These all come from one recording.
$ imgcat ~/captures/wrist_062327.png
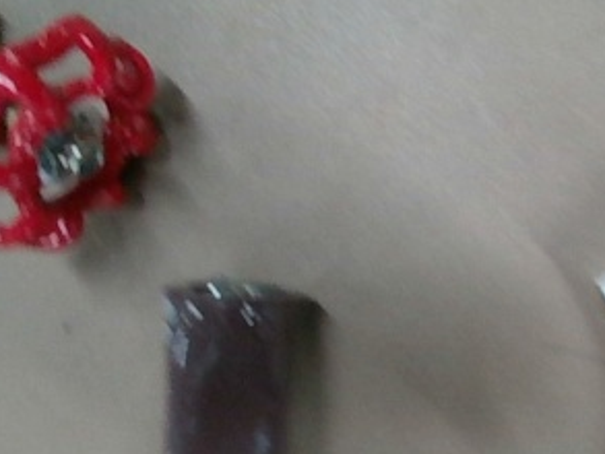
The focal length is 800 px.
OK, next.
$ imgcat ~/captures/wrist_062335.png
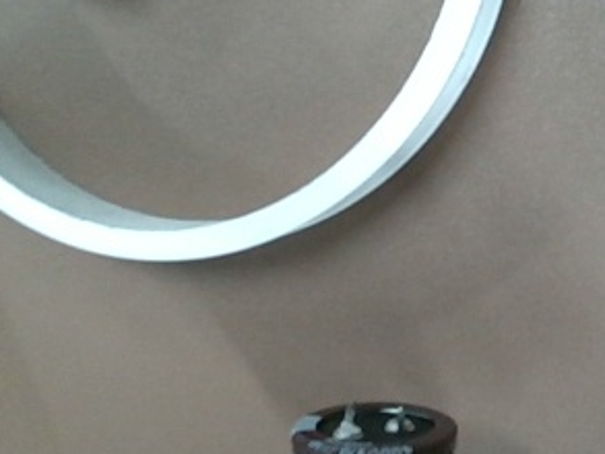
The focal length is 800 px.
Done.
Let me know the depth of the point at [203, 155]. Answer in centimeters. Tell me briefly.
21.1cm from the camera.
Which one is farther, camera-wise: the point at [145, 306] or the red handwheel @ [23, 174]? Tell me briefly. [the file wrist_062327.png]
That's the point at [145, 306].
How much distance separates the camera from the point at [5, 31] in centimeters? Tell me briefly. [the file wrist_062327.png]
20.7cm, roughly.
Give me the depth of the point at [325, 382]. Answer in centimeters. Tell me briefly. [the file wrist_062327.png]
Close to 19.0cm.
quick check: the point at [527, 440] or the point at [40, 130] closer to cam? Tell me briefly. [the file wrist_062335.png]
The point at [527, 440] is closer to the camera.
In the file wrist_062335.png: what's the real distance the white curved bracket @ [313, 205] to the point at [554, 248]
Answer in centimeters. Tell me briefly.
Roughly 5.7cm in a straight line.
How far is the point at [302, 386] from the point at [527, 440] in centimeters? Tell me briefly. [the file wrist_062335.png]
I get 5.8cm.
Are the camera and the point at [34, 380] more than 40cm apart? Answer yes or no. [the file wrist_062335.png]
no
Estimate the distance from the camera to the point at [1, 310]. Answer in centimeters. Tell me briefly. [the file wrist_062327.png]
Somewhere near 20.8cm.
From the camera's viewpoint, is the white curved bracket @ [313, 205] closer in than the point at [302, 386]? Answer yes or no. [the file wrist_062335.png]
yes
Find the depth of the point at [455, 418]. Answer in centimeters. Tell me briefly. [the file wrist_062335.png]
That's 19.3cm.
